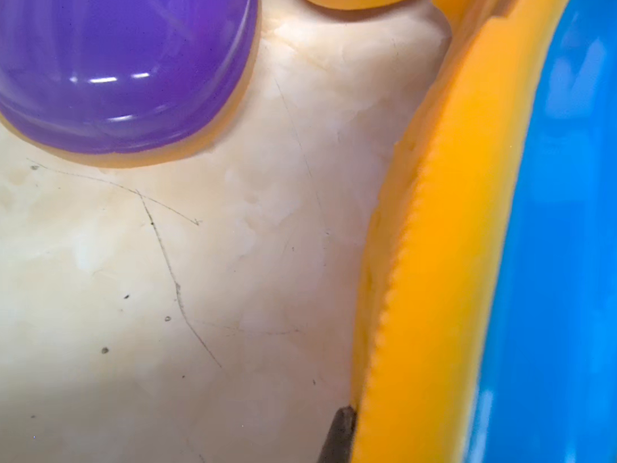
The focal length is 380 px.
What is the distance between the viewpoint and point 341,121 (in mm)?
137

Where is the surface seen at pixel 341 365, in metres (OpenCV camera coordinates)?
(0.012, 0.039, 0.119)

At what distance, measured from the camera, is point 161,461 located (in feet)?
0.372

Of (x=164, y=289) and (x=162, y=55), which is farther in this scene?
(x=164, y=289)

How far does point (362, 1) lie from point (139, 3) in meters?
0.073

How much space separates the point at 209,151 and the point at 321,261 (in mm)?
51

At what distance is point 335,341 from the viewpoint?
0.120 m

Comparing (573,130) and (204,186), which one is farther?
(204,186)

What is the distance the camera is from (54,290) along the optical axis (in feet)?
0.407

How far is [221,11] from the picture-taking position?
0.361 ft

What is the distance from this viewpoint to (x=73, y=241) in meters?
0.127

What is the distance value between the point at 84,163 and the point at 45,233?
0.022 meters

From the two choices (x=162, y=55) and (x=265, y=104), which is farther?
(x=265, y=104)

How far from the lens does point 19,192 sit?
0.430 ft

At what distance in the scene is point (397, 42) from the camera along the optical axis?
0.476 ft

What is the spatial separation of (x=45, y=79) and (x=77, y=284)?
0.174ft

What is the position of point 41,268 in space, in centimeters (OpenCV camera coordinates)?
(-7.5, 1.0, 12.6)
